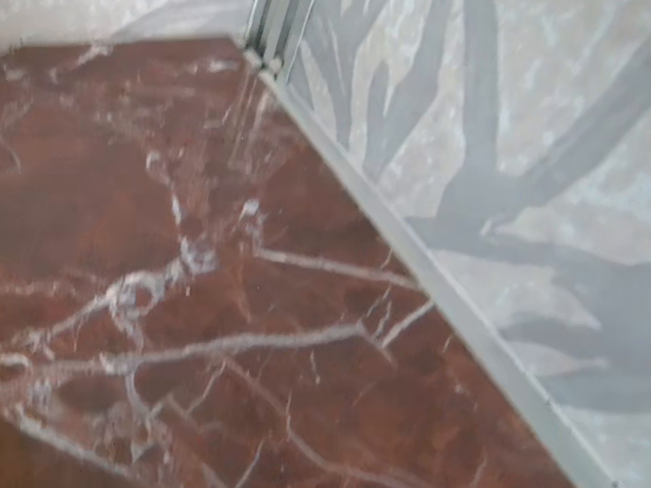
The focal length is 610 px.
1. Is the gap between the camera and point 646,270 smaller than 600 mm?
yes
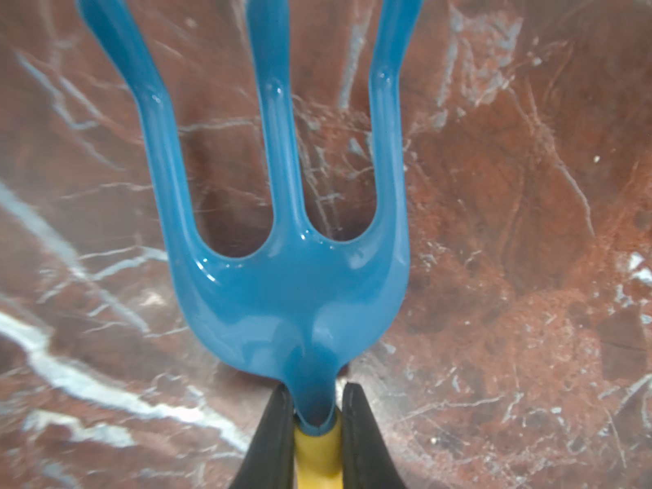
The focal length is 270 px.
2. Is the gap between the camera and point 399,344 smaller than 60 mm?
no
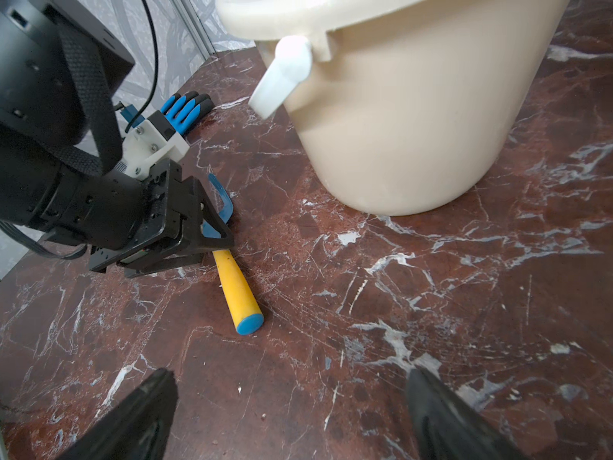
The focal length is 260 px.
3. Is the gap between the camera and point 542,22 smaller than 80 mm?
no
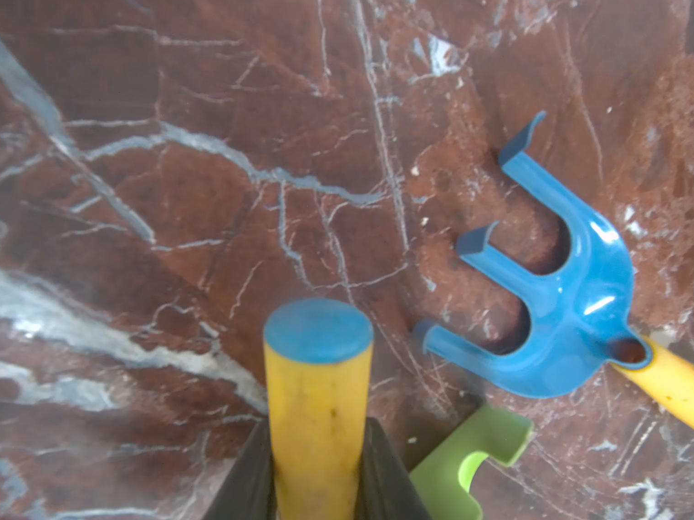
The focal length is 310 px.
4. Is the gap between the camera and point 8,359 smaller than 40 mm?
no
